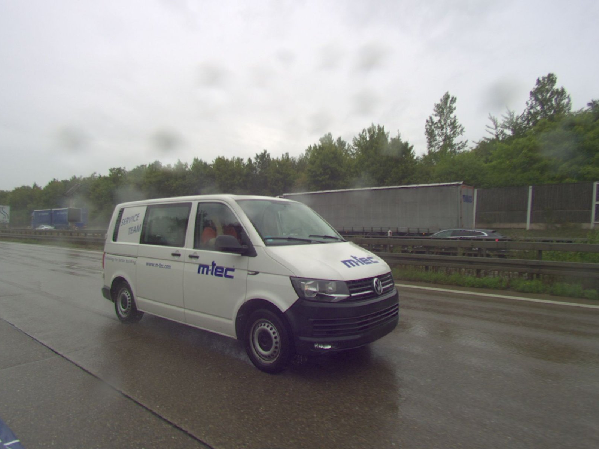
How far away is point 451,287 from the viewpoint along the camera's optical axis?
9.76 meters

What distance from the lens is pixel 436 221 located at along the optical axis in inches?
902

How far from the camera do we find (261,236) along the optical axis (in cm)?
491

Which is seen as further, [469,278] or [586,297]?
[469,278]

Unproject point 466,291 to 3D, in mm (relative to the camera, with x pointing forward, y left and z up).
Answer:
(9354, -4036, -1579)

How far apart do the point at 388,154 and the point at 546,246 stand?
30814 millimetres

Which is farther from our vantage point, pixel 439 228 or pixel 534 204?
pixel 534 204

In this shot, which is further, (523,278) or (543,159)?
(543,159)

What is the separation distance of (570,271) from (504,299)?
1.42 metres

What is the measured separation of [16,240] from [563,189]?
47579 mm

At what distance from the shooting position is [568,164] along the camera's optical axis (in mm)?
30874

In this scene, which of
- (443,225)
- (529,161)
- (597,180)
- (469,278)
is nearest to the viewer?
(469,278)

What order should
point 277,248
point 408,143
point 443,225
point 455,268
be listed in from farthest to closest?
point 408,143 > point 443,225 > point 455,268 > point 277,248

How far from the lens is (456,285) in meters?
9.66

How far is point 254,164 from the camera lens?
53846mm

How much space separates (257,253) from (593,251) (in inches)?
379

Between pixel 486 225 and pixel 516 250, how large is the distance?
38.4 ft

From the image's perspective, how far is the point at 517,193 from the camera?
31435 millimetres

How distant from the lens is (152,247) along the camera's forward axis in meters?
5.26

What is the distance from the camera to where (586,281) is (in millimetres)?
8813

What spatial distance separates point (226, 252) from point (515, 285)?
7569 mm

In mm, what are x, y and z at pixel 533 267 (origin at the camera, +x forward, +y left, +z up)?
(9009, -5406, -974)

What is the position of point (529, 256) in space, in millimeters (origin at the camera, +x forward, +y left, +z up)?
(9720, -5726, -782)
